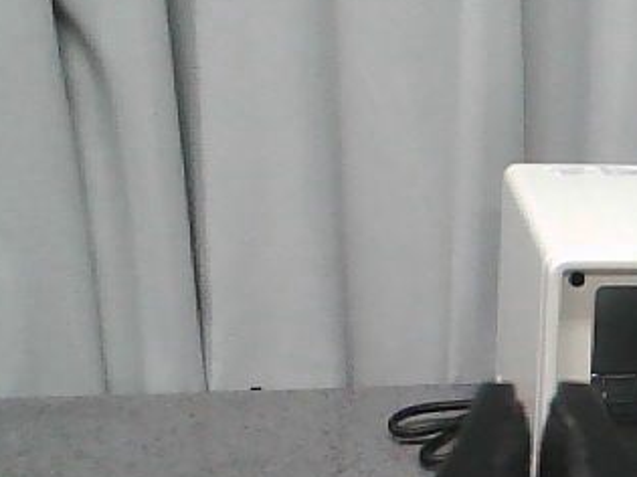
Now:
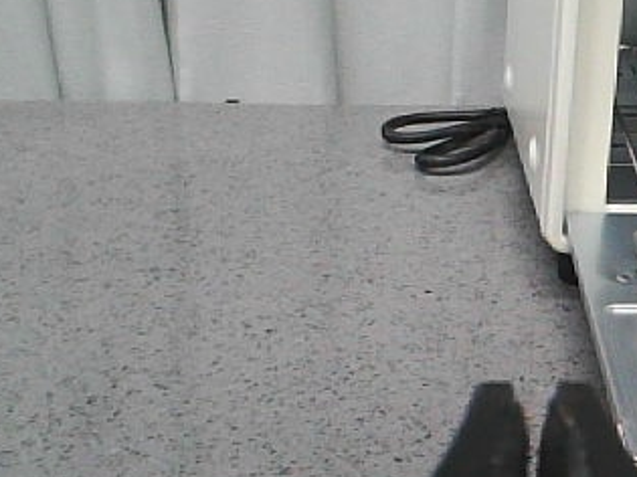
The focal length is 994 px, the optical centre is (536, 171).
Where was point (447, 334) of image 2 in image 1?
out of view
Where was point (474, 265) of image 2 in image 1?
out of view
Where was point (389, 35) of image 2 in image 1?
[393, 323]
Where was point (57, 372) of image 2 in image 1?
out of view
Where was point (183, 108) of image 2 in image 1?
[214, 398]
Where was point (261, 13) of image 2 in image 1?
[284, 311]
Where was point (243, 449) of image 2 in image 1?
out of view
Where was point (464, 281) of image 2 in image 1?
out of view
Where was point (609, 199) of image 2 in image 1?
out of view
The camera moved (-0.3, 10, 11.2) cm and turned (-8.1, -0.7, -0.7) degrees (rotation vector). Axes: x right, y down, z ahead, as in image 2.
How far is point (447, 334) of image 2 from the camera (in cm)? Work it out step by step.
In image 1: out of view, so can't triangulate
Estimated depth ≈ 41.6 cm
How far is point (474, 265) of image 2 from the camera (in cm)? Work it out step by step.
In image 1: out of view, so can't triangulate
Estimated depth ≈ 47.3 cm
